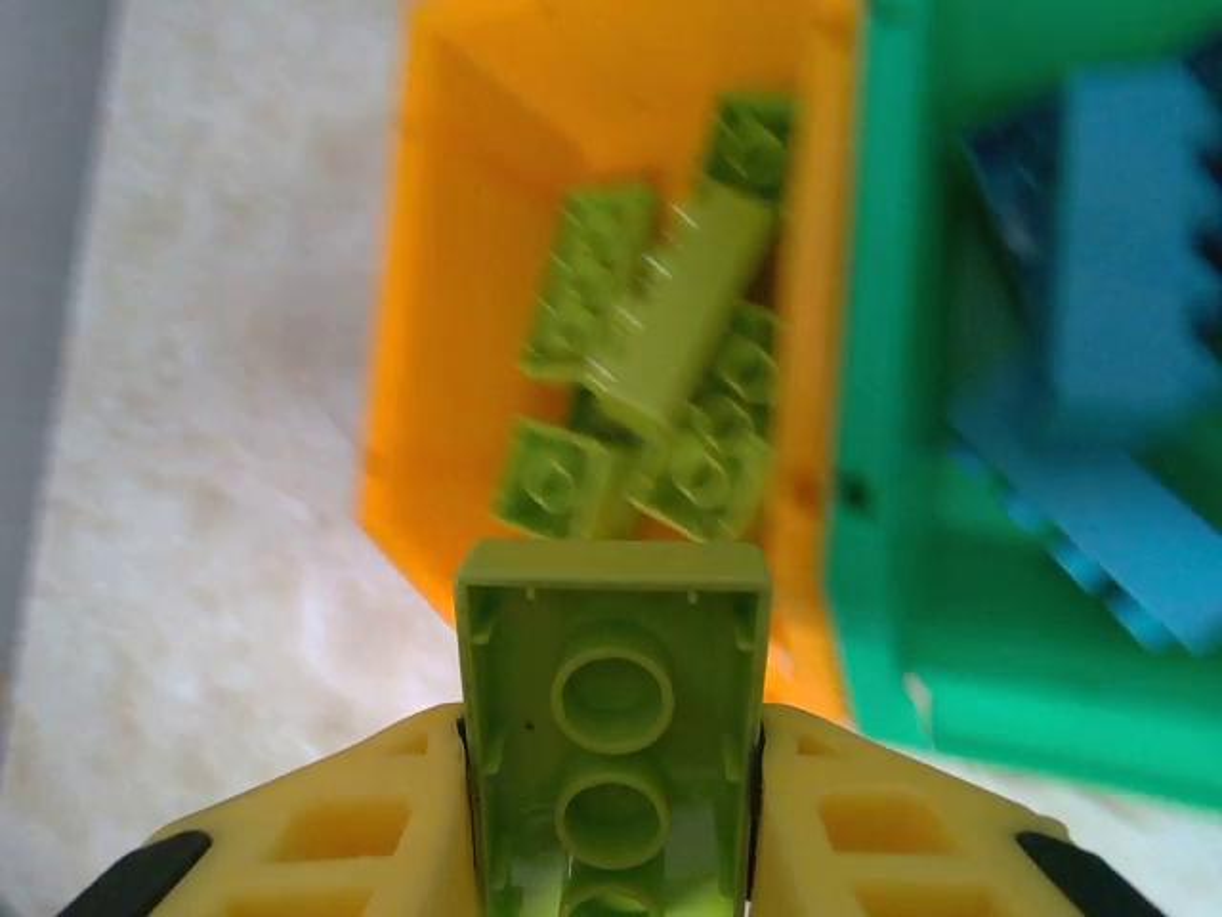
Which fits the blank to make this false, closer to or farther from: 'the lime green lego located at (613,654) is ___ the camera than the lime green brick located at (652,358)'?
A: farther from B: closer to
A: farther from

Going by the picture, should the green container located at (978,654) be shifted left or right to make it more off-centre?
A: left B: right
B: right

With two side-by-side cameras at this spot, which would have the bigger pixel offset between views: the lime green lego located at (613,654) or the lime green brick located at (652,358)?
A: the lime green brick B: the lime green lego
B: the lime green lego

